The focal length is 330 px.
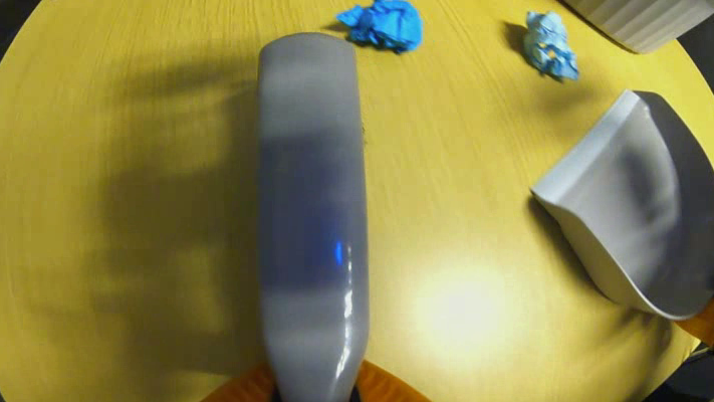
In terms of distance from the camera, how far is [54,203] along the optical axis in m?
0.126

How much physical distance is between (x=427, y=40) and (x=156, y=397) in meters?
0.279

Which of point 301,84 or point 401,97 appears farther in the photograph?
point 401,97

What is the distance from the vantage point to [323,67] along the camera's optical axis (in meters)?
0.102

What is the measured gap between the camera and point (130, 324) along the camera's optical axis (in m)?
0.121

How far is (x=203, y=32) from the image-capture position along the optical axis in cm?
15.7

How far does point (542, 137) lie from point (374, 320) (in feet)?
0.494

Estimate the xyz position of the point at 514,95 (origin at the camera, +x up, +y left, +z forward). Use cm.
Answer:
(7.2, -9.8, 17.0)

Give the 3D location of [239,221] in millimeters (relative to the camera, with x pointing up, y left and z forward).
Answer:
(-10, 53, 139)

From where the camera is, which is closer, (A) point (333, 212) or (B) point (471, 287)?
(A) point (333, 212)

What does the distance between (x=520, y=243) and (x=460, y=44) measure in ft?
0.453

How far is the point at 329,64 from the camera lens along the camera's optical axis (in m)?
0.104

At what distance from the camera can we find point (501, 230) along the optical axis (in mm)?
153

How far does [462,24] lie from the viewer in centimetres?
17.8

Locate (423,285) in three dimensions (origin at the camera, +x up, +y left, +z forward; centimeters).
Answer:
(-4.4, -3.2, 14.3)

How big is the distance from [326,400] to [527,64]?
237 millimetres

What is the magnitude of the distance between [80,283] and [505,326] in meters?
0.231

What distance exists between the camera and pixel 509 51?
0.179m

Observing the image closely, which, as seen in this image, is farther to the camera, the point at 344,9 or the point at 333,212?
the point at 344,9

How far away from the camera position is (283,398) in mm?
85

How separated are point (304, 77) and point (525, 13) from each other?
224mm
